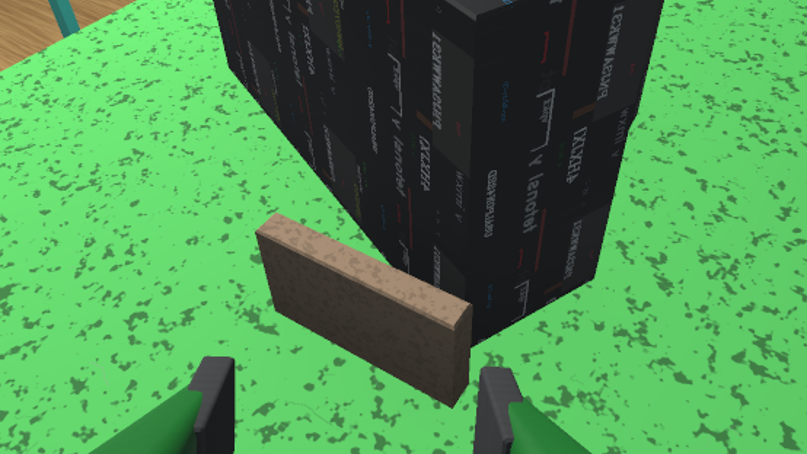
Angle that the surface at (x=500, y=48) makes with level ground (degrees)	90
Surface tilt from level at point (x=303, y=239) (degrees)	0
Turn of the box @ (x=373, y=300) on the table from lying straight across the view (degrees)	33
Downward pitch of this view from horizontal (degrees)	46
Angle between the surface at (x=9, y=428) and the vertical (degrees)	90
